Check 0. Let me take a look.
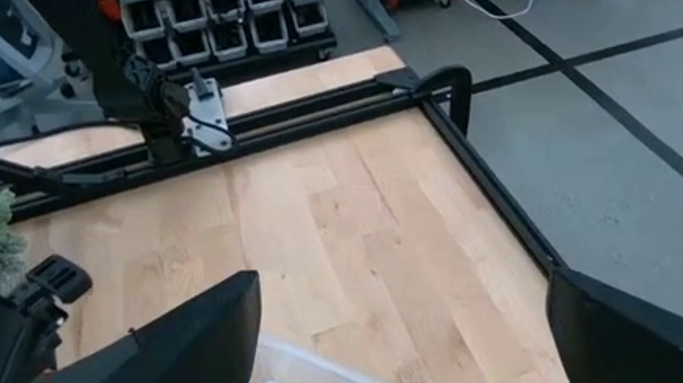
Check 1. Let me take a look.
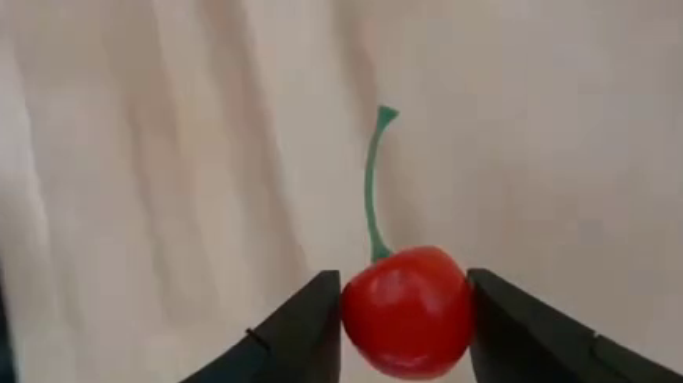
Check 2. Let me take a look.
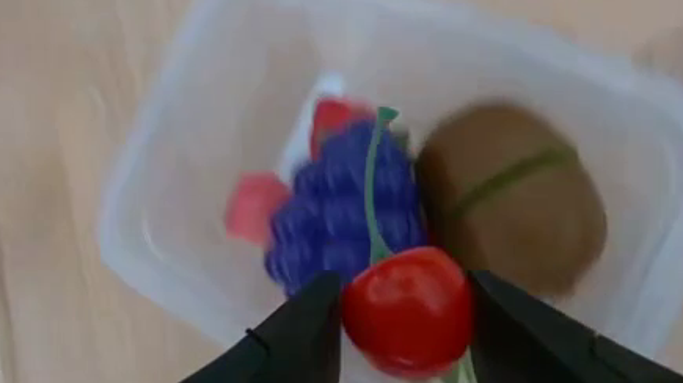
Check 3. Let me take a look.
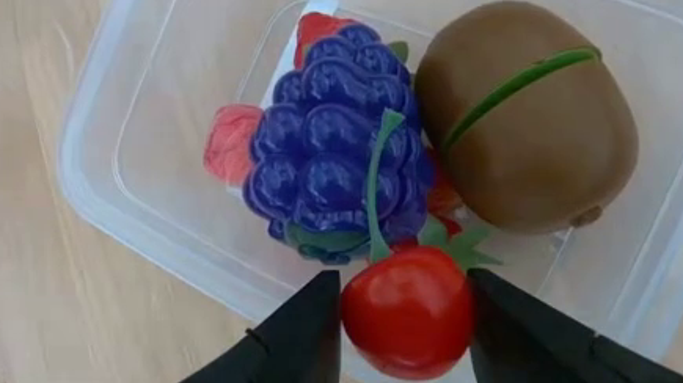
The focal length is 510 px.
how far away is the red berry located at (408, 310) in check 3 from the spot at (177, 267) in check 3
Approximately 7.7 cm.

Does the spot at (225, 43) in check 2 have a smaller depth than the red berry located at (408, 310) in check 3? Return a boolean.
False

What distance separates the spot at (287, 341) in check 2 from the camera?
Approximately 7.1 cm.

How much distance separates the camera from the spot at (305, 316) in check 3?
Approximately 8.0 cm.

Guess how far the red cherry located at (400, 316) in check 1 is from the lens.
Approximately 8.9 cm.

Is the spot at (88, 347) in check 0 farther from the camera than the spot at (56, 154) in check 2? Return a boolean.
True

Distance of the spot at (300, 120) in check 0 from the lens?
Approximately 75.5 cm.

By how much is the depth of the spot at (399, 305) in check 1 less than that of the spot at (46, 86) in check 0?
196.3 cm.

